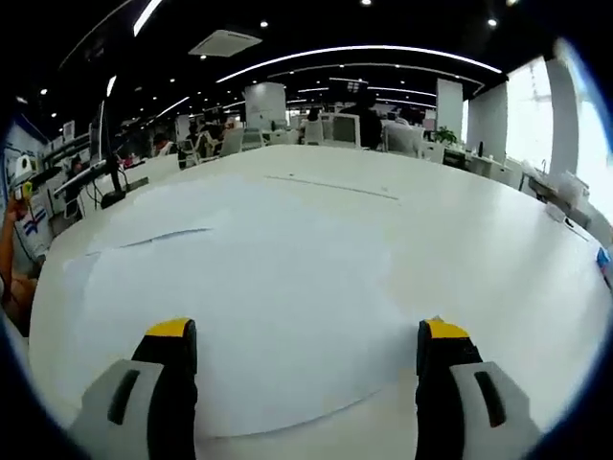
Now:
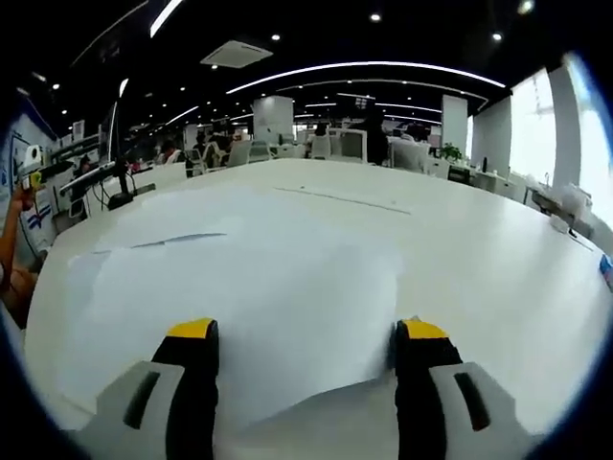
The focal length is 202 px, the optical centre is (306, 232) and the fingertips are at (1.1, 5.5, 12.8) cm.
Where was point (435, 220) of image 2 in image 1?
[428, 206]
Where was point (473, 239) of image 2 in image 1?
[469, 227]
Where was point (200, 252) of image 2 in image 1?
[190, 248]
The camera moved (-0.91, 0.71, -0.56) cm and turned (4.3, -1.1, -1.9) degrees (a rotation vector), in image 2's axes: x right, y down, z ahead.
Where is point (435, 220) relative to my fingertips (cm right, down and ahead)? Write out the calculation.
In image 1: (428, 206)
Lens distortion: too large to triangulate
Depth by eye ≈ 28.2 cm
Right of the camera ≈ 21.0 cm
Down from the camera ≈ -1.9 cm
From the fingertips = (right, down, depth) − fingertips = (21.0, -1.9, 28.2) − (1.1, 5.5, 12.8) = (19.9, -7.4, 15.4) cm
Between the fingers? no
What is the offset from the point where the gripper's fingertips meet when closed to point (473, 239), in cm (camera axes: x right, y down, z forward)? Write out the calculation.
In image 1: (469, 227)
Lens distortion: too large to triangulate
Depth by eye ≈ 22.4 cm
Right of the camera ≈ 24.8 cm
Down from the camera ≈ 1.0 cm
From the fingertips = (right, down, depth) − fingertips = (24.8, 1.0, 22.4) − (1.1, 5.5, 12.8) = (23.7, -4.5, 9.6) cm
Between the fingers? no
